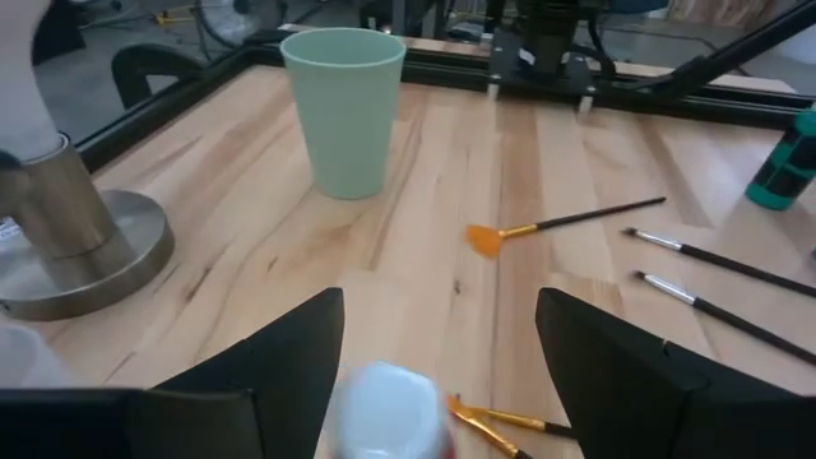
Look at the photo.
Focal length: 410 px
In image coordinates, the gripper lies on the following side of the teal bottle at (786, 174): left.
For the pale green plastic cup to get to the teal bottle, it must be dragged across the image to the right.
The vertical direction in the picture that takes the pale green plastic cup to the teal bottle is down.
